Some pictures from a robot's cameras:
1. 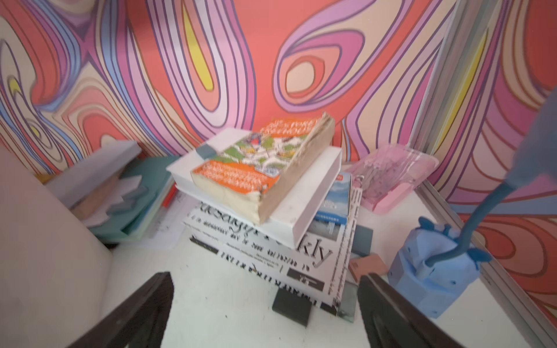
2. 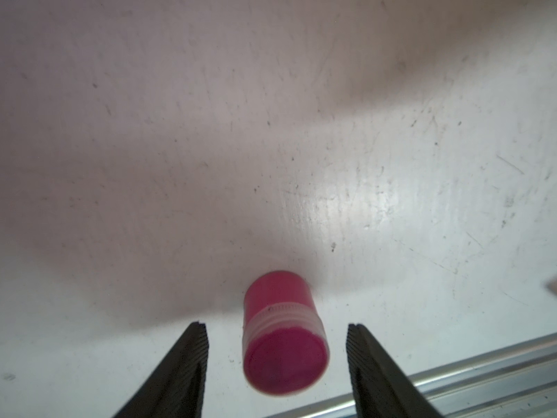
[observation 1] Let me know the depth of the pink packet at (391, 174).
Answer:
385 mm.
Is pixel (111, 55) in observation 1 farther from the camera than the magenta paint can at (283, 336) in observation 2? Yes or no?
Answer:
Yes.
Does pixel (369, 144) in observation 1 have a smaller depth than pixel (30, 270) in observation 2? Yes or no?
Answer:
No.
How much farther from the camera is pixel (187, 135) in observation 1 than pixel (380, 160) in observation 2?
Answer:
386 mm.
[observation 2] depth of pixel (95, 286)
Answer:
105 mm.
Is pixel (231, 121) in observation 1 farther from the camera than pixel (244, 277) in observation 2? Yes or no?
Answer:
Yes.
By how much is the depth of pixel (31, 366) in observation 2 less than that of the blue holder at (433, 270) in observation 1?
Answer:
70 mm.
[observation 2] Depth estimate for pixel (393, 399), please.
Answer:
62 mm.
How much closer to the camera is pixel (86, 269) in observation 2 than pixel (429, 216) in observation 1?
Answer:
221 mm.
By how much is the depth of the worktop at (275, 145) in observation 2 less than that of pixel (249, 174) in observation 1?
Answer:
148 mm.
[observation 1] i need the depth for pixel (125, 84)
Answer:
429 mm.
